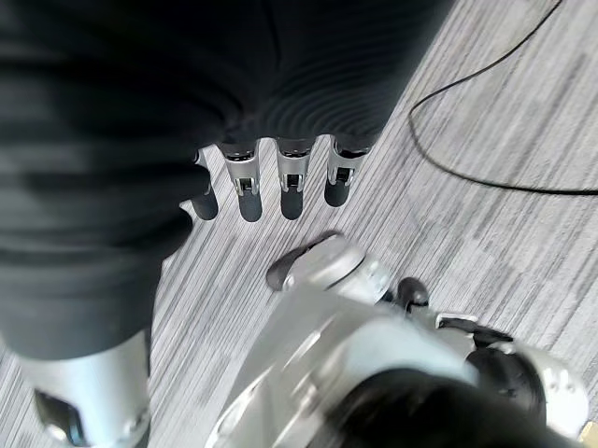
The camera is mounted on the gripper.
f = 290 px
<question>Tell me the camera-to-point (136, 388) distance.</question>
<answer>~7.2 cm</answer>
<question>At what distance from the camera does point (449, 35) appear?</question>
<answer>~56.0 cm</answer>
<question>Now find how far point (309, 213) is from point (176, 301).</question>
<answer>~34.3 cm</answer>
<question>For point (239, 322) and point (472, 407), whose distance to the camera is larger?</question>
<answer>Point (239, 322)</answer>
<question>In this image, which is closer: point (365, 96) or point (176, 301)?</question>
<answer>Point (365, 96)</answer>
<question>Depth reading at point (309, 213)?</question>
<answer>~59.8 cm</answer>
